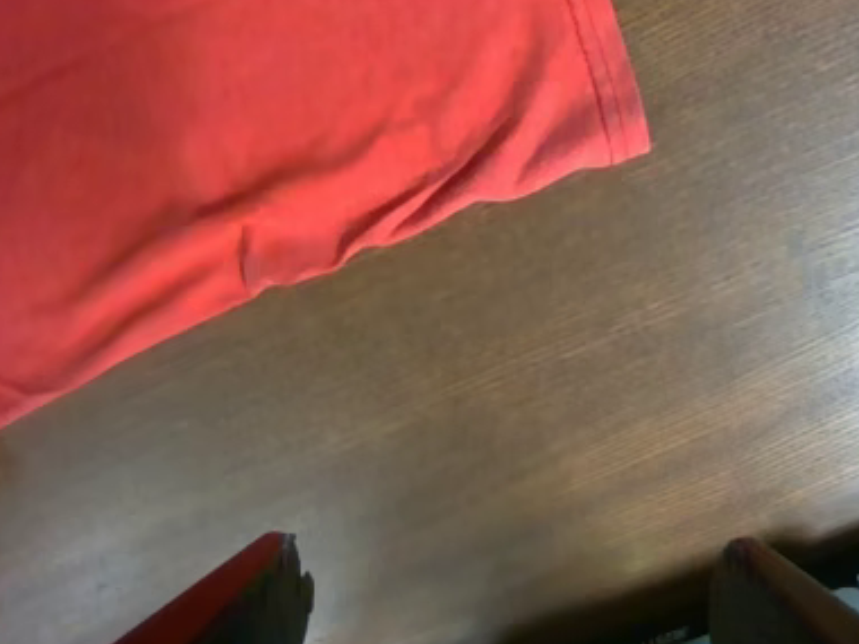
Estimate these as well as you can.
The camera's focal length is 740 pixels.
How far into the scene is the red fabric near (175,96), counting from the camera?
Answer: about 302 millimetres
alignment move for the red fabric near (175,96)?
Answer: left by 139 millimetres, up by 25 millimetres
